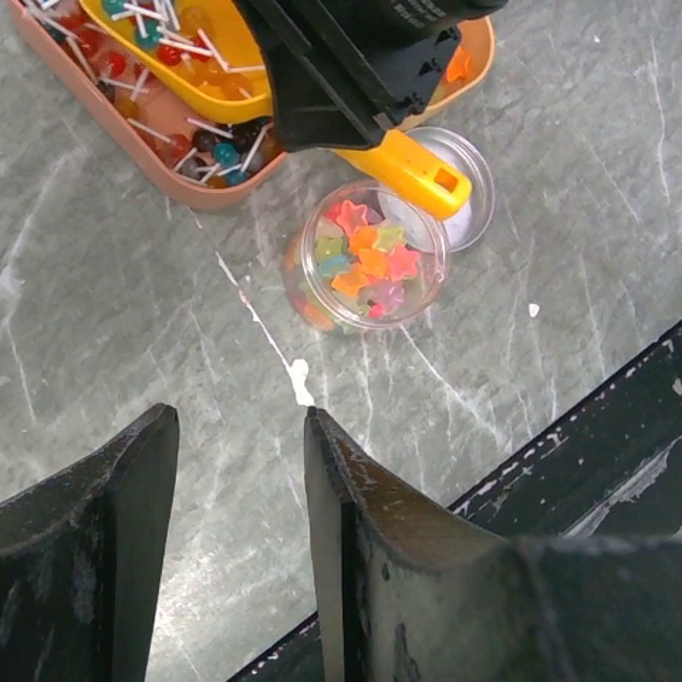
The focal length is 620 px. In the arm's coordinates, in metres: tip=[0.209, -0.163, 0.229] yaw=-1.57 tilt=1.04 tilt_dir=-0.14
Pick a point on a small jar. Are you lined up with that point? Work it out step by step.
Small jar: at (364, 262)
Going straight down, the gripper lands at: (162, 421)
Error right in the picture ≈ 0.112 m
Error up in the picture ≈ 0.096 m
Picture right, in the arm's axes = (cos(yaw), sin(yaw)) = (cos(-1.57), sin(-1.57)) = (0.001, -1.000)
Picture up, in the arm's axes = (-sin(yaw), cos(yaw)) = (1.000, 0.001)
Move = error right × picture right + error up × picture up = 0.112 × (0.001, -1.000) + 0.096 × (1.000, 0.001) = (0.096, -0.112) m
Target = tip + move = (0.209, -0.163) + (0.096, -0.112) = (0.305, -0.275) m
Length of the move = √(0.096² + (-0.112)²) = 0.148 m
Lined up (within 0.02 m)? 0.148 ≥ 0.02, so no
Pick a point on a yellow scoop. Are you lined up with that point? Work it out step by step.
Yellow scoop: at (401, 164)
Going straight down, the gripper lands at: (162, 421)
Error right in the picture ≈ 0.103 m
Error up in the picture ≈ 0.128 m
Picture right, in the arm's axes = (cos(yaw), sin(yaw)) = (cos(-1.57), sin(-1.57)) = (0.001, -1.000)
Picture up, in the arm's axes = (-sin(yaw), cos(yaw)) = (1.000, 0.001)
Move = error right × picture right + error up × picture up = 0.103 × (0.001, -1.000) + 0.128 × (1.000, 0.001) = (0.128, -0.103) m
Target = tip + move = (0.209, -0.163) + (0.128, -0.103) = (0.337, -0.266) m
Length of the move = √(0.128² + (-0.103)²) = 0.164 m
Lined up (within 0.02 m)? 0.164 ≥ 0.02, so no
